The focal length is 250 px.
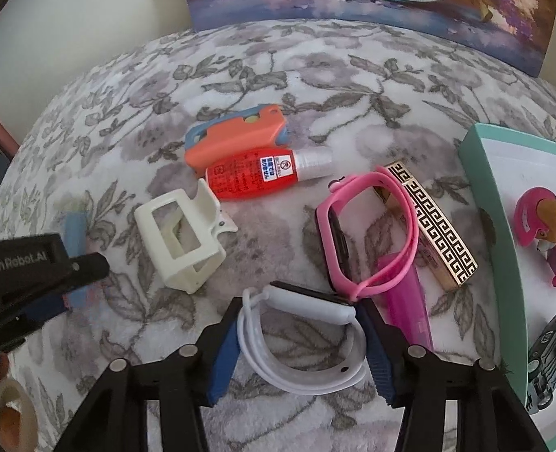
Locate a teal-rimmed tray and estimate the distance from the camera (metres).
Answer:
[494,230], 0.105 metres

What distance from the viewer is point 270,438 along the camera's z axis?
96 millimetres

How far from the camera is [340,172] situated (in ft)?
0.497

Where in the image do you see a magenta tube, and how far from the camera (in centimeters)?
(407, 299), 10.7 centimeters

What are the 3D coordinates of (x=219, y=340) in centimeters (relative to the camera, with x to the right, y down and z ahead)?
(-2.2, 4.2, 8.4)

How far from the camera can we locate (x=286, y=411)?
0.101m

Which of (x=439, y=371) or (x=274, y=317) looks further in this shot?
(x=274, y=317)

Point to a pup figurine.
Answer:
(551, 239)

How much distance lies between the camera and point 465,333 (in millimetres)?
100

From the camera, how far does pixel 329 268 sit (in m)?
0.114

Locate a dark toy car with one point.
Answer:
(553, 357)

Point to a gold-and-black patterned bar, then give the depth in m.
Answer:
(436,220), 0.115 m

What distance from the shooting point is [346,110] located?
17.3 cm

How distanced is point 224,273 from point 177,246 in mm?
36

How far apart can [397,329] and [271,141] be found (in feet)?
0.416

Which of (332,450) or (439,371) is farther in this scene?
(332,450)

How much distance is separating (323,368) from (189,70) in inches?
12.40

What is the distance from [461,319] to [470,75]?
27.1 centimetres

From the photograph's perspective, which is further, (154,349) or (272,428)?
(154,349)

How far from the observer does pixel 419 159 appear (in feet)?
0.484

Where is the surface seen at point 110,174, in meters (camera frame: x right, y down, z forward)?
(-0.155, -0.049, 0.190)

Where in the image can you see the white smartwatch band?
(304,338)

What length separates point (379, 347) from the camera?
0.077 metres
